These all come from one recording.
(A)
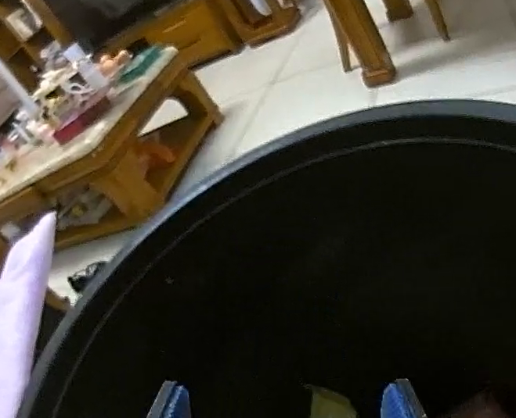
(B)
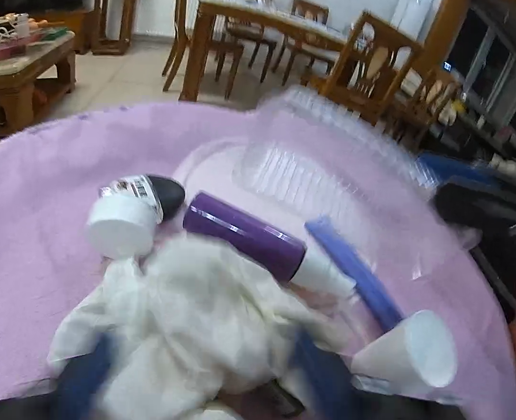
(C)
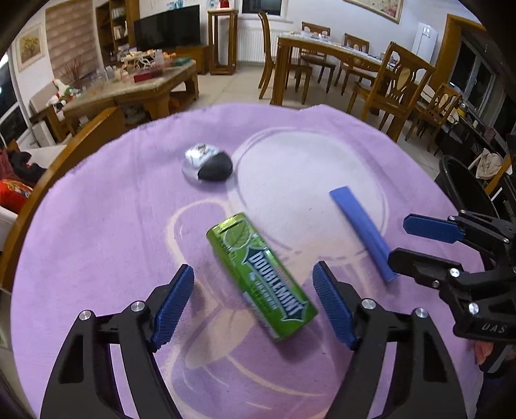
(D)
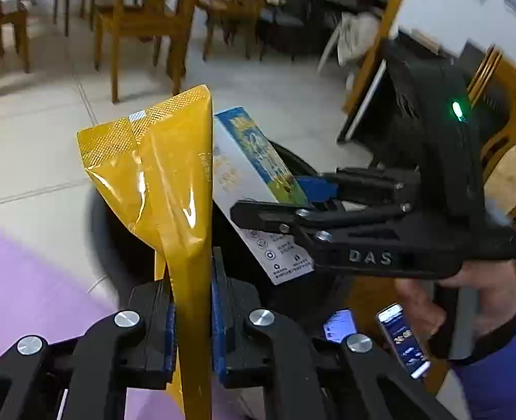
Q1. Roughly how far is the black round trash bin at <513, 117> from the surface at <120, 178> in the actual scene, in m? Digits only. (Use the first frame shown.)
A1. 1.72

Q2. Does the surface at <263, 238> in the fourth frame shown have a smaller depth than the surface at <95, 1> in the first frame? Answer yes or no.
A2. Yes.

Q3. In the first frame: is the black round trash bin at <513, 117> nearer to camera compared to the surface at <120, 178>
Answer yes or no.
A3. Yes.

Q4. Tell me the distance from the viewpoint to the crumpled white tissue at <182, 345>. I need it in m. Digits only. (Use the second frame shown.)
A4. 0.09

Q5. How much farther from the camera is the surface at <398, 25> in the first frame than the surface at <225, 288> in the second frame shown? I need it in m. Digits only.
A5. 2.11

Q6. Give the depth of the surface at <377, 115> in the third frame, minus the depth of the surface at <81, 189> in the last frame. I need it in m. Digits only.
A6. 0.90

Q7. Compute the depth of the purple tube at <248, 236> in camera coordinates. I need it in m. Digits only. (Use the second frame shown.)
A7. 0.15

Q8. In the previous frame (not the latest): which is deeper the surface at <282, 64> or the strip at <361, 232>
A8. surface at <282, 64>

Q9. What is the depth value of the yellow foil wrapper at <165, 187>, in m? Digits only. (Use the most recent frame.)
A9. 0.12

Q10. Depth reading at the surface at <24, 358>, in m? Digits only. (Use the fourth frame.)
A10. 0.05

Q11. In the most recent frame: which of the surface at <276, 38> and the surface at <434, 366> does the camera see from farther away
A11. surface at <276, 38>

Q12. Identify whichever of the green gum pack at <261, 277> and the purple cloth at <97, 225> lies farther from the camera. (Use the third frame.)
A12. purple cloth

